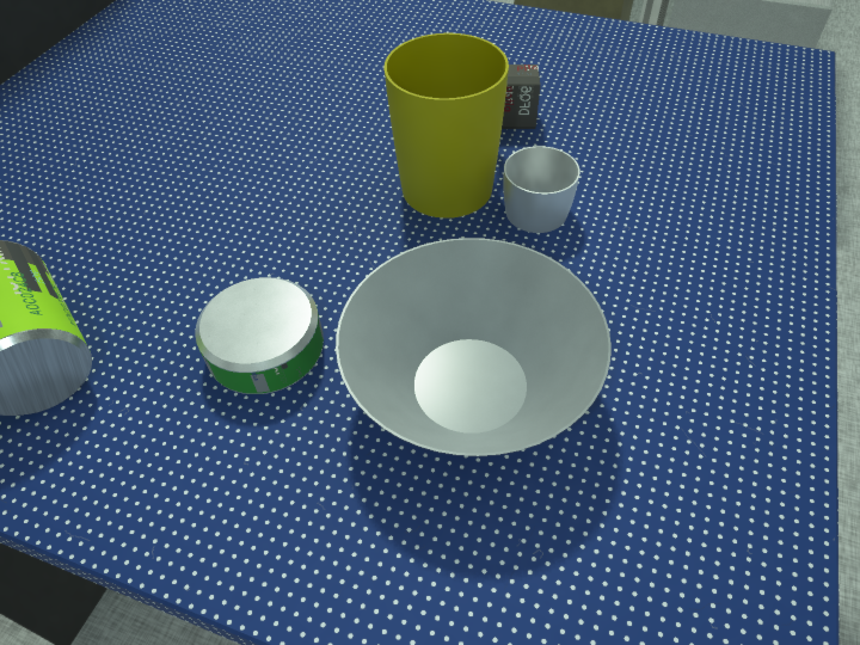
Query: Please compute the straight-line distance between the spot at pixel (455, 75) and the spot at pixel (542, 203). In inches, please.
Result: 5 in
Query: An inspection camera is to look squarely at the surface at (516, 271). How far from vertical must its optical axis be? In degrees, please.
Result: 52 degrees
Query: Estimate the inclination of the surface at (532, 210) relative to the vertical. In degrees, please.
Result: 4 degrees
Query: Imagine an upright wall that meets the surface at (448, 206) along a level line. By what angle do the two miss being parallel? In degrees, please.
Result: 5 degrees
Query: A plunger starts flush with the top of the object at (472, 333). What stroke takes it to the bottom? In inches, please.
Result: 2 in
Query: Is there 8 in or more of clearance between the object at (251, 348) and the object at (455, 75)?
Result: no
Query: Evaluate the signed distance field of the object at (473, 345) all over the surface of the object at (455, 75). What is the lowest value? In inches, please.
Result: 3 in
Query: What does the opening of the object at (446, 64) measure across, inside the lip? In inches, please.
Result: 4 in
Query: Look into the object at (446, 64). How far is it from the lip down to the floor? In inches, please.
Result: 4 in
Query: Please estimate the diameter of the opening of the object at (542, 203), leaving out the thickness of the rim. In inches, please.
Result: 2 in
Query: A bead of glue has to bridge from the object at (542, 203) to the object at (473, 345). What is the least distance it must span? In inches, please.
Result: 3 in
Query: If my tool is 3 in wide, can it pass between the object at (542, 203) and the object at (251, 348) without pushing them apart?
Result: yes
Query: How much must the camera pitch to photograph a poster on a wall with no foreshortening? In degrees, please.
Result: 51 degrees
